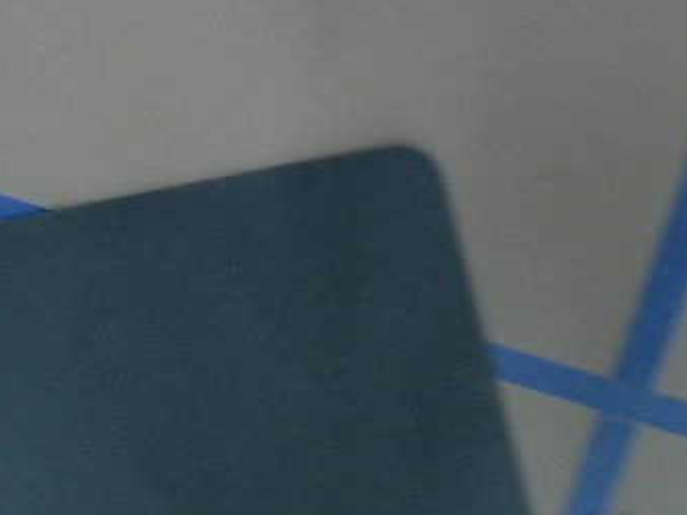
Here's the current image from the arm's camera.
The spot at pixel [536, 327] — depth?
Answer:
0.249 meters
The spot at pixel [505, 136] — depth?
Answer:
0.230 meters
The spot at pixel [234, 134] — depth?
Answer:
0.257 meters
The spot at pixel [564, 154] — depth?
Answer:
0.227 meters
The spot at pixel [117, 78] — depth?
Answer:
0.263 meters
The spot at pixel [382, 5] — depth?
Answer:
0.227 meters
